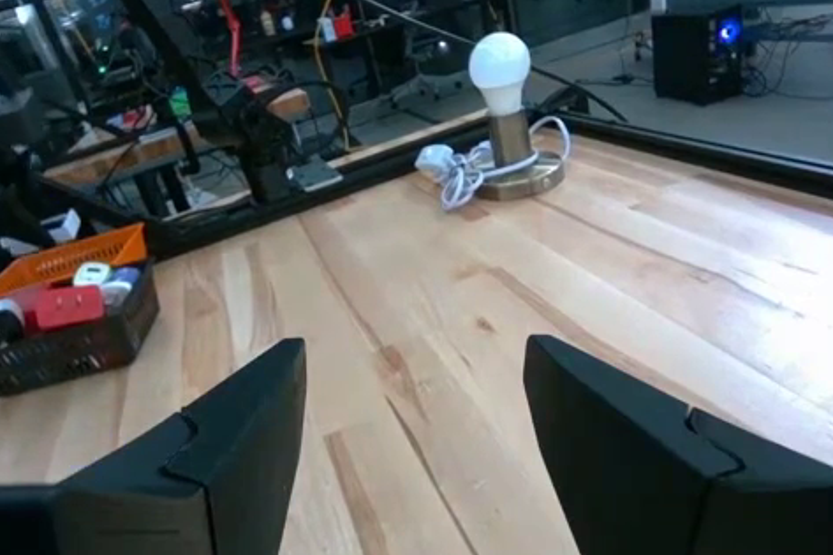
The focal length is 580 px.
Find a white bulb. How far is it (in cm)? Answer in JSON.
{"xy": [501, 55], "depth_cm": 57.3}
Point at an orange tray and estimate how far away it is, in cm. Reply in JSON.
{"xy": [117, 247], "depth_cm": 62.2}
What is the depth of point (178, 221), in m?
0.740
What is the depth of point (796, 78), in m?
3.114
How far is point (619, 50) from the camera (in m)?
4.268
